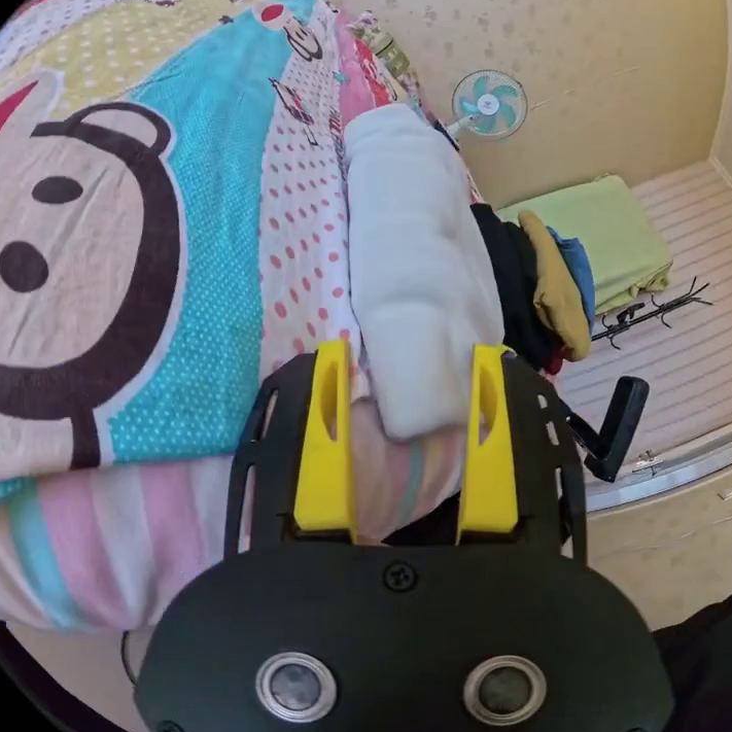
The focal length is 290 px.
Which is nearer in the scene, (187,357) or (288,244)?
(187,357)

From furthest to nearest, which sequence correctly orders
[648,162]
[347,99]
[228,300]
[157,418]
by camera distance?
[648,162] > [347,99] > [228,300] > [157,418]

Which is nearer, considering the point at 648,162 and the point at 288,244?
the point at 288,244

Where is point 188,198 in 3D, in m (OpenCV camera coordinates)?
(-0.119, -0.104, 0.153)

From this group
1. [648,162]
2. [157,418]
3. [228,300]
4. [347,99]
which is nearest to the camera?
[157,418]

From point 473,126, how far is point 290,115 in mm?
1644

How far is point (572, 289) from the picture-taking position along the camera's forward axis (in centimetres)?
57.2

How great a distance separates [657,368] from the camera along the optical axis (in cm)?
176.4

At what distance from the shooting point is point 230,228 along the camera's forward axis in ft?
0.57

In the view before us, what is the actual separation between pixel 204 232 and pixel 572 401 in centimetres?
293.7

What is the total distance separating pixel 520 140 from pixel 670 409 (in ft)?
8.89

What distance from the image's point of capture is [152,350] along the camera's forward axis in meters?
0.12

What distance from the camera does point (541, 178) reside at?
1980 millimetres

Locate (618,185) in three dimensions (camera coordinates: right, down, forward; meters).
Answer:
(2.300, -1.707, 1.709)

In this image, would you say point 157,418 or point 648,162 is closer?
point 157,418

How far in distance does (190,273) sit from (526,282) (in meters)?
0.69

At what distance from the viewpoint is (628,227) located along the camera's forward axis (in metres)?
1.67

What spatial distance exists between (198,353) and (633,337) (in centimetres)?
309.8

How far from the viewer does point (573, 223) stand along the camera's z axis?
6.363 ft

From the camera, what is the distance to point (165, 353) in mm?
126

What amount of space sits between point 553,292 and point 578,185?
255.0cm

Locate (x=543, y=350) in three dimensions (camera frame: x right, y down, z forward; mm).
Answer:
(437, -36, 634)

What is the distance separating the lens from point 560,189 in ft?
6.58
